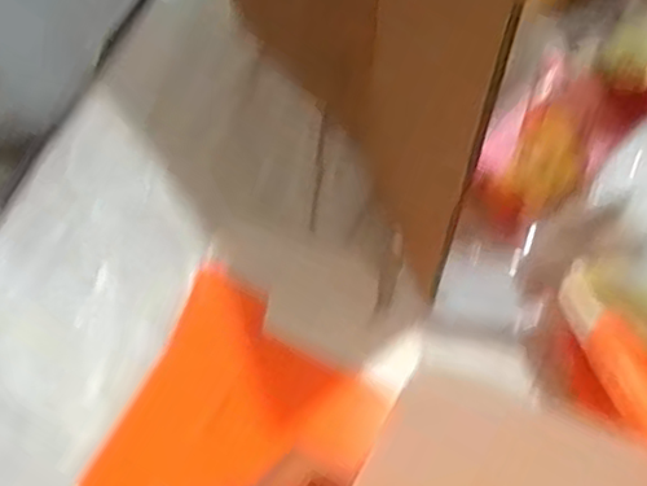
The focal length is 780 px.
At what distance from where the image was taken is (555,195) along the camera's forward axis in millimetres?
504

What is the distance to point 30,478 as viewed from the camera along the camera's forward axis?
0.482 meters

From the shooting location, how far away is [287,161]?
0.595 meters

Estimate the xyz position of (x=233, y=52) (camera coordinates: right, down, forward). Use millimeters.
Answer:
(-75, -158, 641)

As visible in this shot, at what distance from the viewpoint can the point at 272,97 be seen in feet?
2.034

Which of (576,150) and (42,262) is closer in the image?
(576,150)

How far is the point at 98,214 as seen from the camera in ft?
1.903

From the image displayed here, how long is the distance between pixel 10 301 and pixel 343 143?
0.888 ft

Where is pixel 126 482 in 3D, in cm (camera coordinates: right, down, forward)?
(-12.0, 14.6, 47.3)

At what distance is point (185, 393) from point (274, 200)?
0.162 meters

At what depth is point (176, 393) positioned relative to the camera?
496 mm

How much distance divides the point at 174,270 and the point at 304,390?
0.434 ft

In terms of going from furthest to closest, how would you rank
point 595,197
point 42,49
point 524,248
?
1. point 42,49
2. point 524,248
3. point 595,197

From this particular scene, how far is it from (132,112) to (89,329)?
189mm

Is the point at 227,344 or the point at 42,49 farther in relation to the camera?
the point at 42,49

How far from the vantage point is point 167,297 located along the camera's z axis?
0.546 m

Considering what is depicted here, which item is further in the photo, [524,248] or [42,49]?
[42,49]

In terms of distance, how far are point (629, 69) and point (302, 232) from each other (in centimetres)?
24.2

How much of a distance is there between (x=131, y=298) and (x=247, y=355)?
0.324 ft

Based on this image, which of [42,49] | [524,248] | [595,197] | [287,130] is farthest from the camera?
[42,49]

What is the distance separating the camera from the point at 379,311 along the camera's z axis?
1.745ft

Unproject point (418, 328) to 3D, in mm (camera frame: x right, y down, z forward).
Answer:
(63, 57, 524)

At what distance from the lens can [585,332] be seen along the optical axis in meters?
0.472
